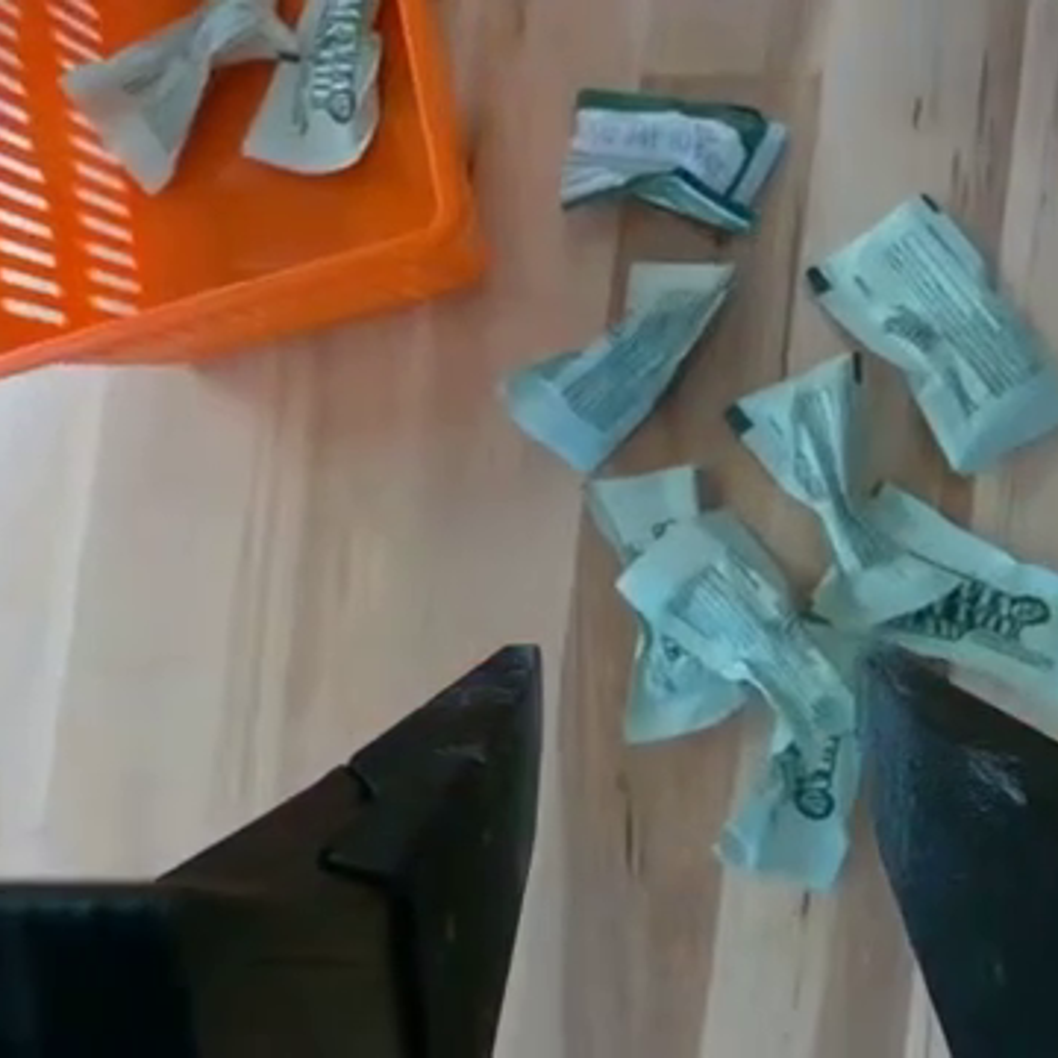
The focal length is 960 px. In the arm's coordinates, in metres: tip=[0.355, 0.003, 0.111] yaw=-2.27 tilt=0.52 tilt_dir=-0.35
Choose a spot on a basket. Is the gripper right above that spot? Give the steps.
Basket: at (101, 274)
Spot straight below the gripper: (764, 688)
Error right in the image ≈ -0.156 m
Error up in the image ≈ 0.099 m
Image right, in the arm's axes = (cos(yaw), sin(yaw)) = (cos(-2.27), sin(-2.27)) = (-0.644, -0.765)
Image up, in the arm's axes = (-sin(yaw), cos(yaw)) = (0.765, -0.644)
Move = error right × image right + error up × image up = -0.156 × (-0.644, -0.765) + 0.099 × (0.765, -0.644) = (0.176, 0.056) m
New position = tip + move = (0.355, 0.003) + (0.176, 0.056) = (0.531, 0.059) m
Distance to move = √(0.176² + 0.056²) = 0.185 m
Lined up (within 0.02 m)? 0.185 ≥ 0.02, so no
